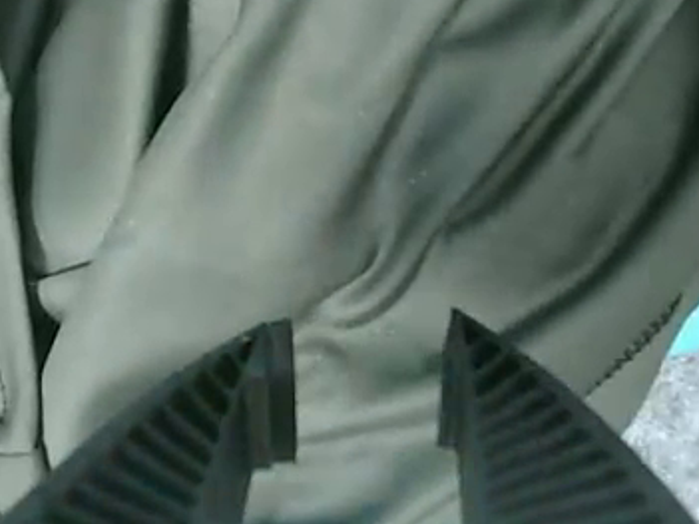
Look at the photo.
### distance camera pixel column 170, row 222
It's roughly 14.4 cm from the lens.

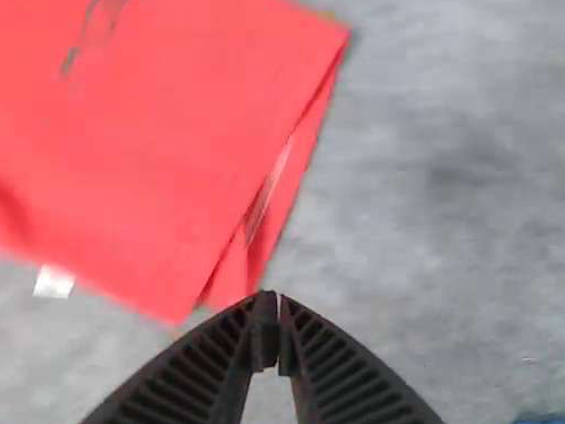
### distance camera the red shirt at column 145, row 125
It's roughly 21.5 cm from the lens.

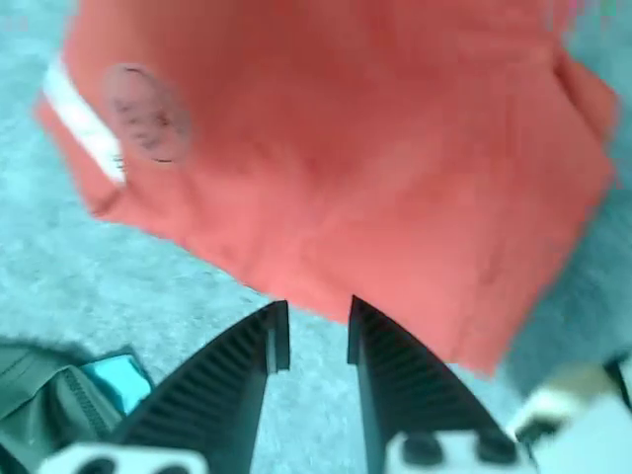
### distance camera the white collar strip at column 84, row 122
It's roughly 18.9 cm from the lens.

